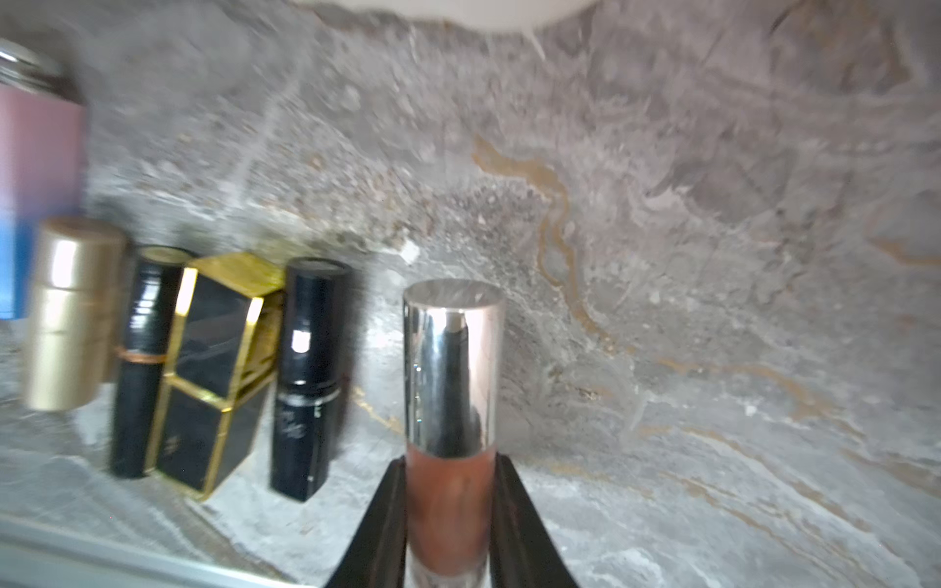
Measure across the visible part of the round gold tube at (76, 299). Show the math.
Actual size ≈ 6.9 cm
Edge pixels: (62, 411), (87, 218)
Apparent size = √((87 − 62)² + (411 − 218)²) = 195 px
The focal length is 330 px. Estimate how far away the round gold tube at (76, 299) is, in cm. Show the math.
Distance from the camera = focal length × actual size ÷ apparent size = 330 × 6.9 ÷ 195 = 11.7 cm
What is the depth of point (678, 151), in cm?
9.2
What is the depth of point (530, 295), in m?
0.10
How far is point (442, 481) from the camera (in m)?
0.07
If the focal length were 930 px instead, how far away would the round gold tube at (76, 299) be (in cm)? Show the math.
Distance from the camera = focal length × actual size ÷ apparent size = 930 × 6.9 ÷ 195 = 32.9 cm
